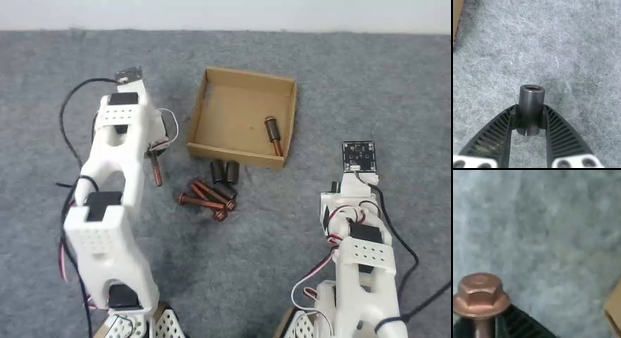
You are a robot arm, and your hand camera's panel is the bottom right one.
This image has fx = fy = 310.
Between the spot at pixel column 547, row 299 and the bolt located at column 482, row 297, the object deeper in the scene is the spot at pixel column 547, row 299.
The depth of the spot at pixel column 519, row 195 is 13.2cm.
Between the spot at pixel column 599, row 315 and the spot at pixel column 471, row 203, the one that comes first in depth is the spot at pixel column 471, row 203.
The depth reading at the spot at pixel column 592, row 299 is 15.0cm.
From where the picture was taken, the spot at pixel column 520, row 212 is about 13.4cm away.
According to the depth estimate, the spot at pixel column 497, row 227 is 13.5cm from the camera.
